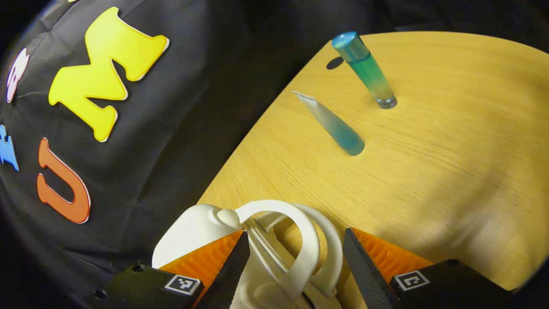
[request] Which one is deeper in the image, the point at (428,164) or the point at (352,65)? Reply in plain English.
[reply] The point at (352,65) is deeper.
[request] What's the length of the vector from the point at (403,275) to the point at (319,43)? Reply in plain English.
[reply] ~644 mm
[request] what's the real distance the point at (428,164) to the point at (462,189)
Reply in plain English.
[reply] Estimated: 53 mm.
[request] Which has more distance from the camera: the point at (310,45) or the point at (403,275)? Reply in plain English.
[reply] Looks like the point at (310,45).
